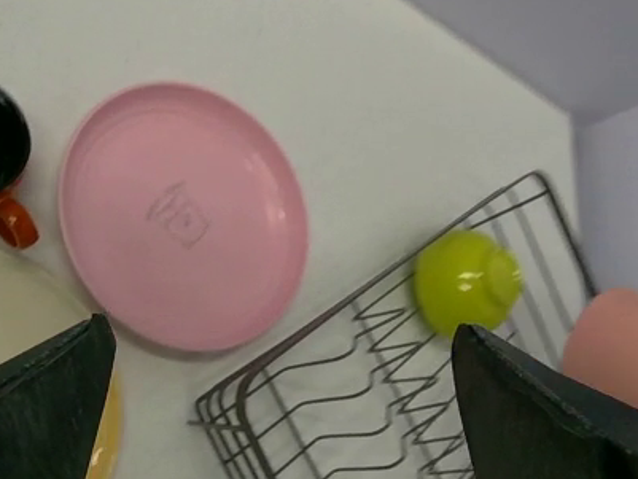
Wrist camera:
Prompt: Point to the pink plate. Answer missing if you can't see it.
Response: 182,217

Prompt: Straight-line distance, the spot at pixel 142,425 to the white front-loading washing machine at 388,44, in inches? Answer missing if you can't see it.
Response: missing

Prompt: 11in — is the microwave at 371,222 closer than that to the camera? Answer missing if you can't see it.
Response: missing

